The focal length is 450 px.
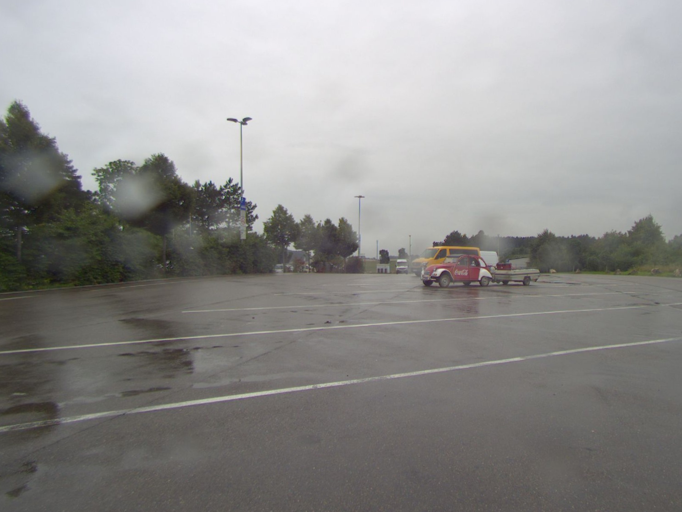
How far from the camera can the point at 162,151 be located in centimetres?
2420

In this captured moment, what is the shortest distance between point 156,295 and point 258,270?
19015mm

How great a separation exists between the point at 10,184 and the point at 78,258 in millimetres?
3679

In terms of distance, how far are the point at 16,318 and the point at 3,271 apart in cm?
181

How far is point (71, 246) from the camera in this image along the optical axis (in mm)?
18365

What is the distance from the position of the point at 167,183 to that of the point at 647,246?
7329cm

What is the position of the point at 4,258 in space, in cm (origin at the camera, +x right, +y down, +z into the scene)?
(-1152, 8, 1587)

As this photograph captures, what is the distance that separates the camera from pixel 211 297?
45.4 ft

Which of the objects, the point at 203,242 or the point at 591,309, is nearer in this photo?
the point at 591,309

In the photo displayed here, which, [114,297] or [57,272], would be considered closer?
[57,272]

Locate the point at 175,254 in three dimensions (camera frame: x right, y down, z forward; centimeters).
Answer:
(-911, -8, 2520)

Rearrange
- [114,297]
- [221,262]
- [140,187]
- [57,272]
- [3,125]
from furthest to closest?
[221,262] → [140,187] → [114,297] → [57,272] → [3,125]

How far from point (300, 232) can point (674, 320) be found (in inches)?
1430

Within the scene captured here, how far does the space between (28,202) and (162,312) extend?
9.57 m

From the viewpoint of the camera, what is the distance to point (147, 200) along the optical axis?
22515 millimetres

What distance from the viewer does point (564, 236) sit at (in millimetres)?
73594

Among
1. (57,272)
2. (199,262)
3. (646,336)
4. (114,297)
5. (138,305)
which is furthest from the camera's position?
(199,262)

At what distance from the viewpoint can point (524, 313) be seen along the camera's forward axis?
11.0 metres

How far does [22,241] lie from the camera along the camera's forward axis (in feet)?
56.2

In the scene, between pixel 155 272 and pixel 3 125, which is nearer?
pixel 3 125

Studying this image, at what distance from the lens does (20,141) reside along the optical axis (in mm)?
16405

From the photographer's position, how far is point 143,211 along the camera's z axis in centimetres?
2317

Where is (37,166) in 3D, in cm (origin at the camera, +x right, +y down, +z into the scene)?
(-1084, -306, 1649)
